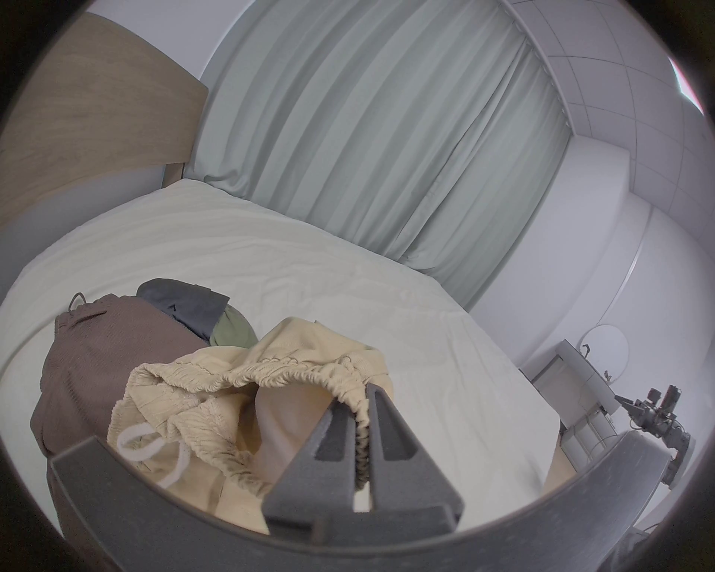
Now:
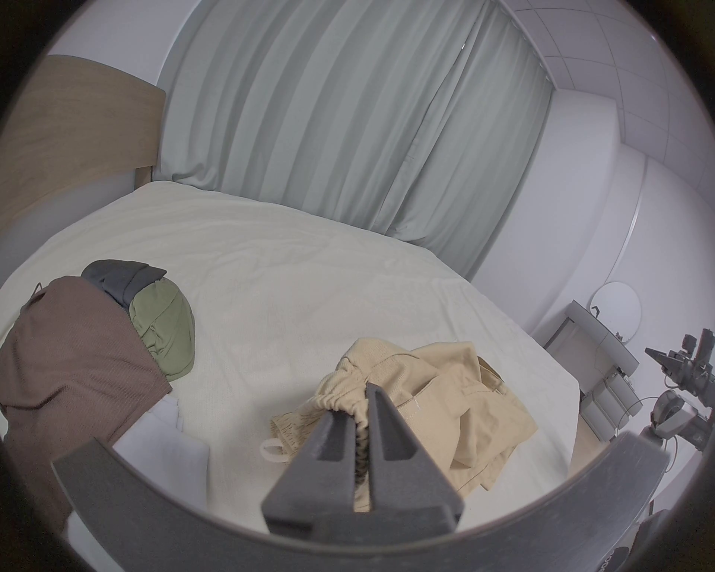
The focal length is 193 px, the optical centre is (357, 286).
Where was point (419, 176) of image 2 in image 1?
[436, 210]
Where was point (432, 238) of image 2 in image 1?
[440, 268]
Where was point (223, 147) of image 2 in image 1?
[259, 157]
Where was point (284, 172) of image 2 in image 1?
[314, 191]
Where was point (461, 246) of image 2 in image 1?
[465, 278]
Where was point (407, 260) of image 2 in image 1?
[418, 292]
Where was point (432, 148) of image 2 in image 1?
[452, 186]
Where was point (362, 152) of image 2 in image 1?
[389, 183]
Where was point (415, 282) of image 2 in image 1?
[426, 316]
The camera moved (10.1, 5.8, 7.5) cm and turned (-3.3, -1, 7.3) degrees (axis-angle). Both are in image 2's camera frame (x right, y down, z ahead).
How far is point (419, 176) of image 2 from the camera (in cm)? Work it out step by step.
Same point in image 1: (436, 210)
Lens distortion: too large to triangulate
Estimated depth ~ 123.1 cm
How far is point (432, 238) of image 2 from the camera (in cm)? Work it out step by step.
Same point in image 1: (440, 268)
Lens distortion: small
Corrected for the turn = (440, 268) rotated by (3.3, 1, -7.3) degrees = (441, 246)
Parallax in x = 441 - 432 = 9 px, too small to triangulate
Estimated depth ~ 154.8 cm
